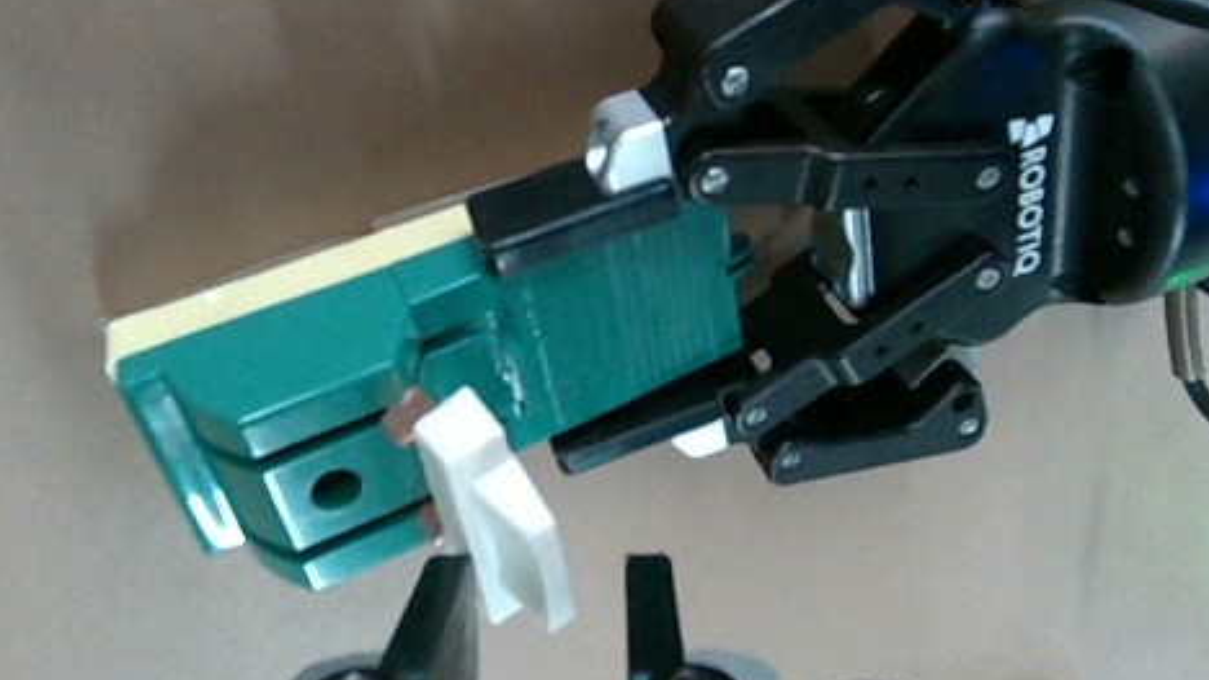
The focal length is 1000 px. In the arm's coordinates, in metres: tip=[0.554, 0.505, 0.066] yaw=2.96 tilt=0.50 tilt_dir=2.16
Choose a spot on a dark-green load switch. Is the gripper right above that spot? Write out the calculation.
Dark-green load switch: at (466, 360)
Spot straight below the gripper: (444, 379)
Error right in the image ≈ -0.001 m
Error up in the image ≈ 0.025 m
Image right, in the arm's axes = (cos(yaw), sin(yaw)) = (cos(2.96), sin(2.96)) = (-0.984, 0.181)
Image up, in the arm's axes = (-sin(yaw), cos(yaw)) = (-0.181, -0.984)
Move = error right × image right + error up × image up = -0.001 × (-0.984, 0.181) + 0.025 × (-0.181, -0.984) = (-0.004, -0.025) m
New position = tip + move = (0.554, 0.505) + (-0.004, -0.025) = (0.550, 0.480) m
Distance to move = √((-0.004)² + (-0.025)²) = 0.025 m
Lined up (within 0.02 m)? 0.025 ≥ 0.02, so no
